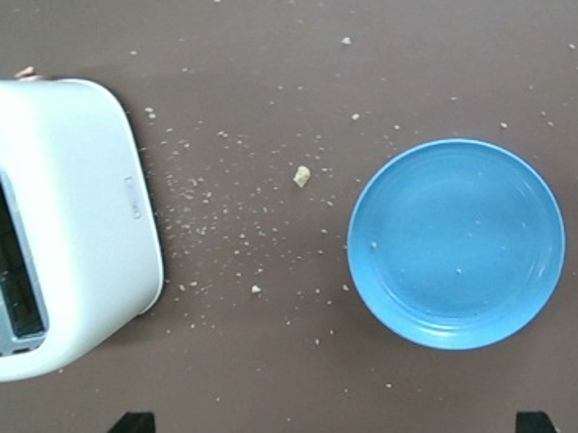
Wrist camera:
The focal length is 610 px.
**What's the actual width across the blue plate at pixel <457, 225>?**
0.197 m.

